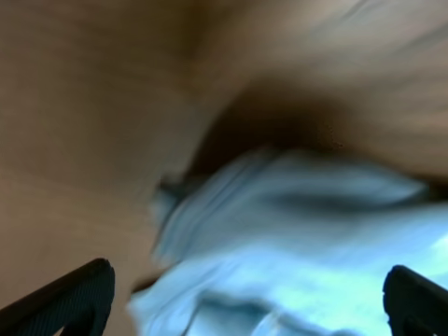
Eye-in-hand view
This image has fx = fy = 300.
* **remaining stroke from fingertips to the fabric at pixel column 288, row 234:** 6.0 cm
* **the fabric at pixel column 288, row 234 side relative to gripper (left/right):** right
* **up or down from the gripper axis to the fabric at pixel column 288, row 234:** down
